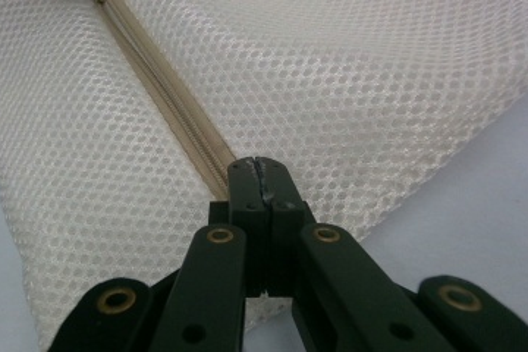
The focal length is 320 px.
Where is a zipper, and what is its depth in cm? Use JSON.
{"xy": [167, 81], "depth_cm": 14.0}
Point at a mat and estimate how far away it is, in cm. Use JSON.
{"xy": [467, 198], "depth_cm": 10.7}
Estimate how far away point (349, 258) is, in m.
0.06
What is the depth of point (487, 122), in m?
0.10
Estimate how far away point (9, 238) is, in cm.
13.1
